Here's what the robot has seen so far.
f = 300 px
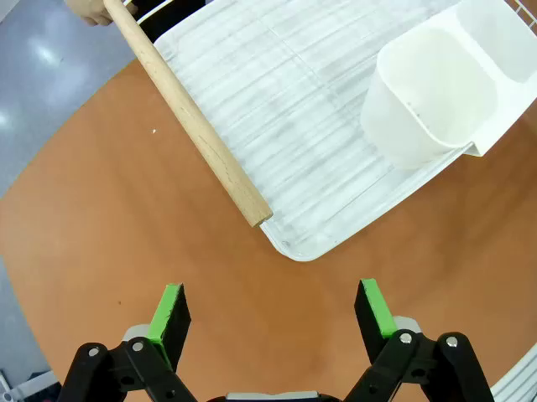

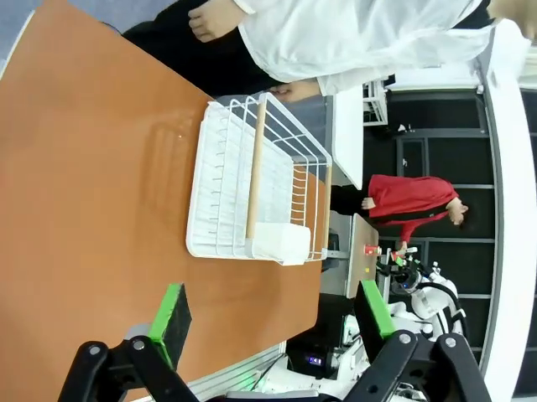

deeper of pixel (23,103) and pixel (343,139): pixel (343,139)
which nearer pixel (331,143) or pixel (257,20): pixel (257,20)
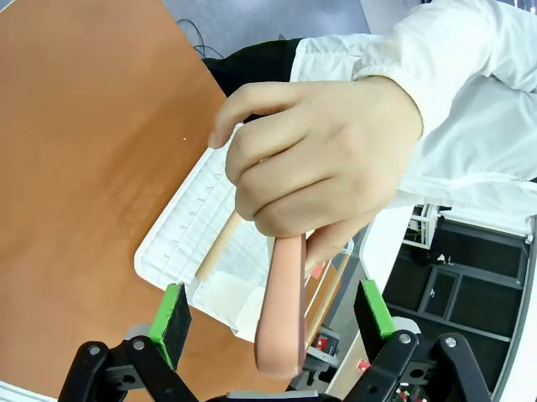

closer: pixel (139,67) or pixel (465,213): pixel (139,67)
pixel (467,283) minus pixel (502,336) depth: 83.5 centimetres
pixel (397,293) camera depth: 471.8 centimetres
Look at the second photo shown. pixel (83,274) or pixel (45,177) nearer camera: pixel (45,177)
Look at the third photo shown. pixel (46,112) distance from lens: 28.7 centimetres
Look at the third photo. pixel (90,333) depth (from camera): 37.9 centimetres
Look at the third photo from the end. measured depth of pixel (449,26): 13.8 centimetres
